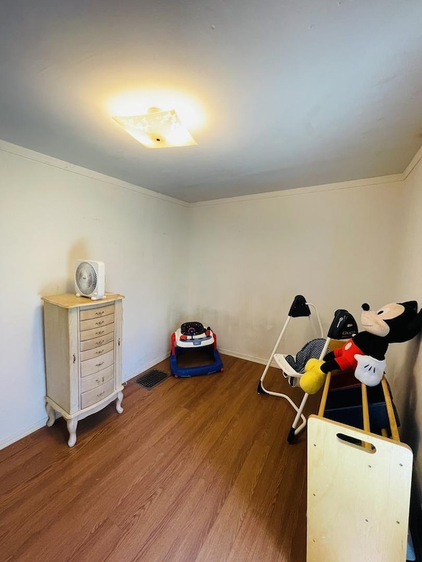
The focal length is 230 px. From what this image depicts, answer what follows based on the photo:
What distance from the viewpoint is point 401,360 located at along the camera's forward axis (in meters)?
1.64

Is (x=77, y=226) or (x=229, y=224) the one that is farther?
(x=229, y=224)

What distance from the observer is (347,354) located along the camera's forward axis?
1.39 metres

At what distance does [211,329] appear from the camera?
3.41 meters

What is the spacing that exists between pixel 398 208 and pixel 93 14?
8.69 feet

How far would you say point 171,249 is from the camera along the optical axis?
3.21 m

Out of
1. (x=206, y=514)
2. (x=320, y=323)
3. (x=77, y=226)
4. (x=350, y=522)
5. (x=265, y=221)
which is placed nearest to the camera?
(x=350, y=522)

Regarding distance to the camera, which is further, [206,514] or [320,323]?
[320,323]

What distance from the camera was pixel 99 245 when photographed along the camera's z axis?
2.29 meters

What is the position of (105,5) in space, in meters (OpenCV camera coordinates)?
(-0.33, -0.87, 0.72)

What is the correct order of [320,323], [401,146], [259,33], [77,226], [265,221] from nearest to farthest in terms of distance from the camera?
[259,33]
[401,146]
[77,226]
[320,323]
[265,221]

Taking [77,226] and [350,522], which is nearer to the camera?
[350,522]

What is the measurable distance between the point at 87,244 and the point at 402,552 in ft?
8.87

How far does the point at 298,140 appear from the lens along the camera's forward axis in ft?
5.05

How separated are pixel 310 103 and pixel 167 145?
0.84 metres

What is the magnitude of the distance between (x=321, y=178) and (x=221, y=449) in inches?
103

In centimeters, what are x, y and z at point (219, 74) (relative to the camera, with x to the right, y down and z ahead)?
(4, -90, 100)

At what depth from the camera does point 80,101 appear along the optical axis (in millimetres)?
1185

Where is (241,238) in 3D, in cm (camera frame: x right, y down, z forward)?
(41, -58, 313)

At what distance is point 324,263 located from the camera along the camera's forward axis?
2615 millimetres

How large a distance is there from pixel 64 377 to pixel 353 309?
2.82 m

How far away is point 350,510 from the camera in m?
0.96

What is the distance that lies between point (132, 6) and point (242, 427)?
2.53 meters
